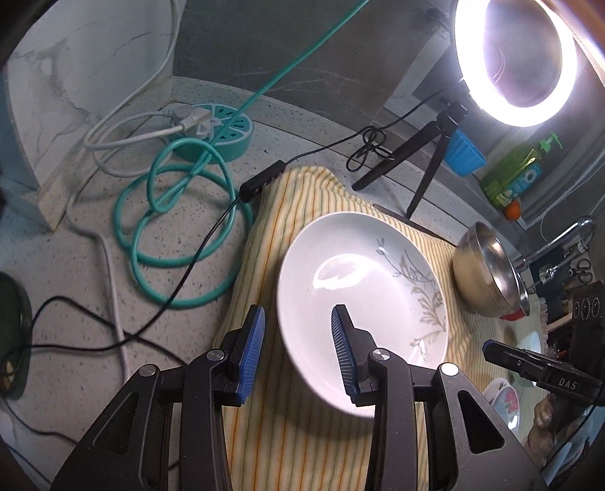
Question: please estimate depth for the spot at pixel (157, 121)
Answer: 0.256 metres

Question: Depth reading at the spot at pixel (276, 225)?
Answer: 0.197 metres

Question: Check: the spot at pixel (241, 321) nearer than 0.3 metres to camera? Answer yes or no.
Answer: Yes

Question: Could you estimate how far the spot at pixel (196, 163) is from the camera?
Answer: 0.222 metres

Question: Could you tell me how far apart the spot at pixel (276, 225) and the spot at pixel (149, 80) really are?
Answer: 0.295 metres

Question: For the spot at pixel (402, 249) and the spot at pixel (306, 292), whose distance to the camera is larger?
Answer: The spot at pixel (402, 249)

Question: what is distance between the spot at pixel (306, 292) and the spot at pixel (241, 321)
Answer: 0.053 metres

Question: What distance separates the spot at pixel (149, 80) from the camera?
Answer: 0.212 metres

